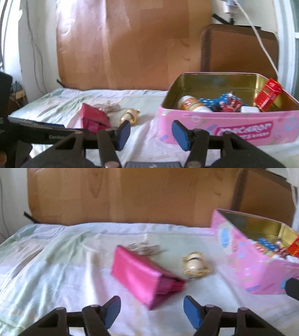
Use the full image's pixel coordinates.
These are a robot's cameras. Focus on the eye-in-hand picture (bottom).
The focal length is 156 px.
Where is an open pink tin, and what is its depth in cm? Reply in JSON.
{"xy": [245, 272], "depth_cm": 23.2}
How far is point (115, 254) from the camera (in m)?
0.233
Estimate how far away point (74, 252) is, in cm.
30.9
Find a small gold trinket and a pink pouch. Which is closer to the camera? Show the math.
Small gold trinket: pixel (195, 265), depth ≈ 24.7 cm
Pink pouch: pixel (142, 278), depth ≈ 19.2 cm
Comparison: 19.2 < 24.7
Answer: pink pouch
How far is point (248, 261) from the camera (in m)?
0.223
